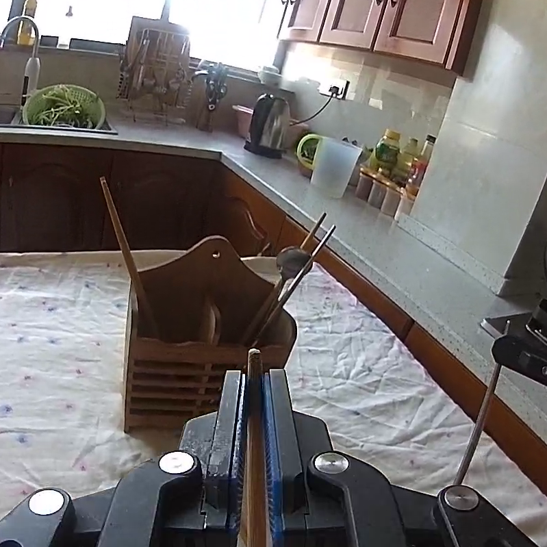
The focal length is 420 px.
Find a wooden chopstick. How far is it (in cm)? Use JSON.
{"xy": [124, 244], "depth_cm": 35.5}
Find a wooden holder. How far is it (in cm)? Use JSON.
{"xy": [173, 374], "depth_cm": 36.0}
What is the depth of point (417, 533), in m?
0.063
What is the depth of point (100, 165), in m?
1.234
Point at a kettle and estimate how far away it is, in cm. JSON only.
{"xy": [272, 111], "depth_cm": 145.5}
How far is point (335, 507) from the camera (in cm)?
7.1
